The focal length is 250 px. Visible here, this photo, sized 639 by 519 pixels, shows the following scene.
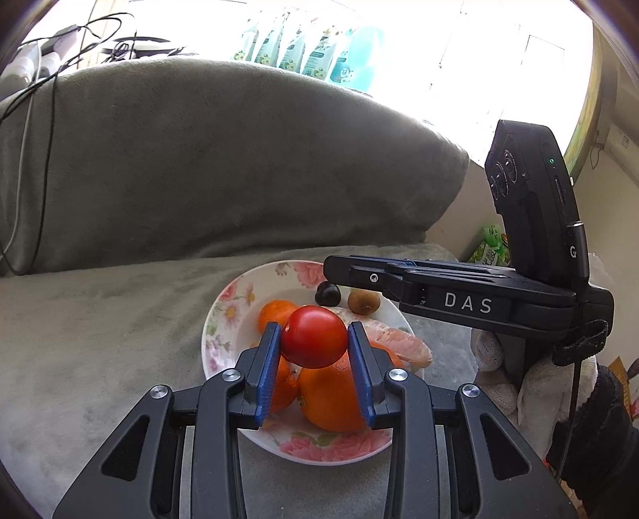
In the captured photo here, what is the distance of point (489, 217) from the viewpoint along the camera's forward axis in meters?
0.59

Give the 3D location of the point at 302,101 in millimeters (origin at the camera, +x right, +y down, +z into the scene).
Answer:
(-11, -153, 192)

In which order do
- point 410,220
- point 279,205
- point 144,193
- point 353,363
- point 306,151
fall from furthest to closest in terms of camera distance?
point 410,220 → point 279,205 → point 306,151 → point 144,193 → point 353,363

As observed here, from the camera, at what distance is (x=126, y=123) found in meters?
0.13

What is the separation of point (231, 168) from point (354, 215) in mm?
180

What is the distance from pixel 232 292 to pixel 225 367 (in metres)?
0.06

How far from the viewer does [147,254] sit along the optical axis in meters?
0.23

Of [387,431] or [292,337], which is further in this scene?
[387,431]

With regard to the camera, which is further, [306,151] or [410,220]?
[410,220]

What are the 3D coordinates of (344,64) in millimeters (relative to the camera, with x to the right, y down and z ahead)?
(76, -498, 457)

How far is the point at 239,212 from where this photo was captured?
25.1 centimetres

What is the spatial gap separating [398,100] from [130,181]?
1355 millimetres

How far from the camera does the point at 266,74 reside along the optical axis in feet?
0.53

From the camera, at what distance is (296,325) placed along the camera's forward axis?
108mm

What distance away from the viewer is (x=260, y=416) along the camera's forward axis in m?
0.07

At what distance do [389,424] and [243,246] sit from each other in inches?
9.86

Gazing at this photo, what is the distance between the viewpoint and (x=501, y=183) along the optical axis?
116 millimetres
